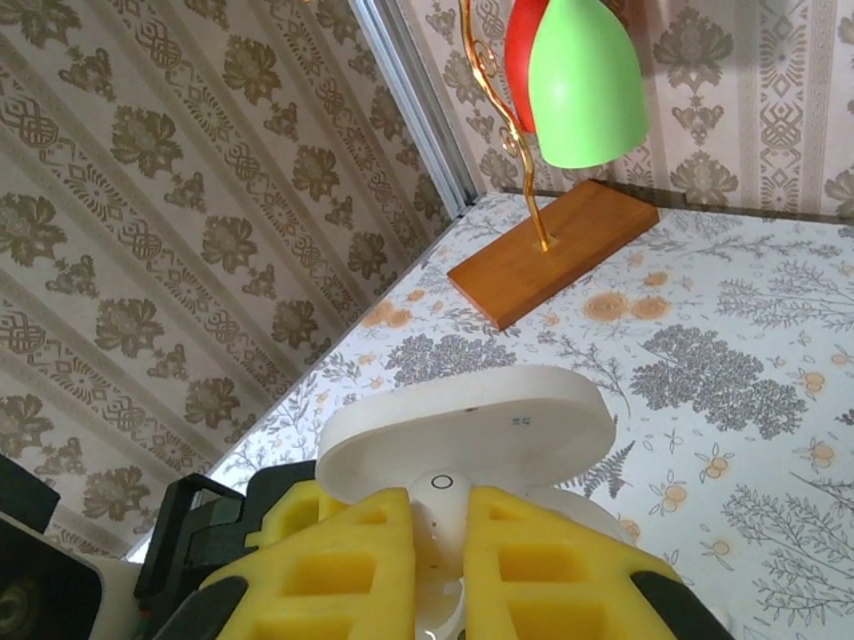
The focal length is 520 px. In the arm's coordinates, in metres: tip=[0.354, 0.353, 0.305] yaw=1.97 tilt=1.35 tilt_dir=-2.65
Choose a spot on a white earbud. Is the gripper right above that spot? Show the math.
White earbud: at (441, 487)
Where the gripper would land: below the picture
Offset right in the picture ≈ 0.002 m
Offset up in the picture ≈ 0.005 m
Picture right, in the arm's axes = (cos(yaw), sin(yaw)) = (cos(1.97), sin(1.97)) = (-0.389, 0.921)
Picture up, in the arm's axes = (-sin(yaw), cos(yaw)) = (-0.921, -0.389)
Move = offset right × picture right + offset up × picture up = 0.002 × (-0.389, 0.921) + 0.005 × (-0.921, -0.389) = (-0.005, 0.000) m
Goal = tip + move = (0.354, 0.353) + (-0.005, 0.000) = (0.349, 0.353) m
Distance to move = √((-0.005)² + 0.000²) = 0.005 m
Lined up (within 0.02 m)? 0.005 < 0.02, so yes
